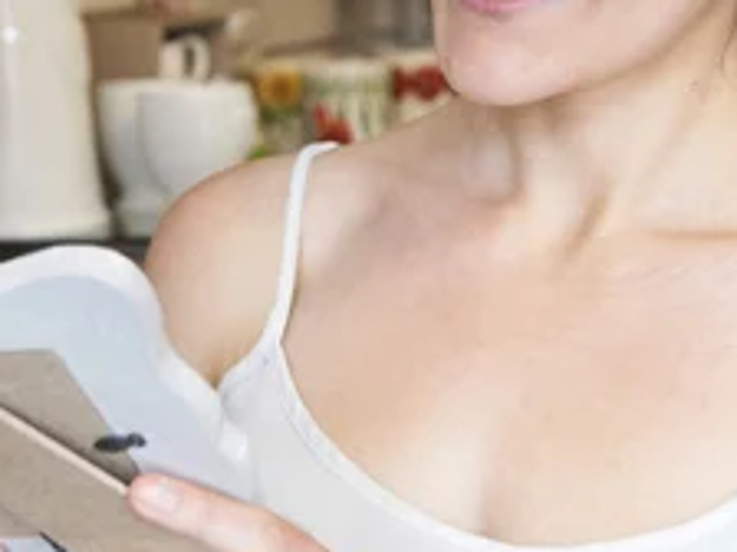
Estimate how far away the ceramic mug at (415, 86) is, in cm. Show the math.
Edges: (410, 49), (410, 120)
Real size: about 8.7 cm
Size in the image = 120 - 49 = 71 px
Focal length: about 2210 px
Depth = focal length * real size / size in the image = 2210 * 8.7 / 71 = 270.8 cm
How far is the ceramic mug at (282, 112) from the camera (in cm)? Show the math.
Edges: (274, 59), (288, 151)
Real size: about 10.8 cm
Size in the image = sqrt((288 - 274)^2 + (151 - 59)^2) = 93 px
Depth = focal length * real size / size in the image = 2210 * 10.8 / 93 = 256.6 cm
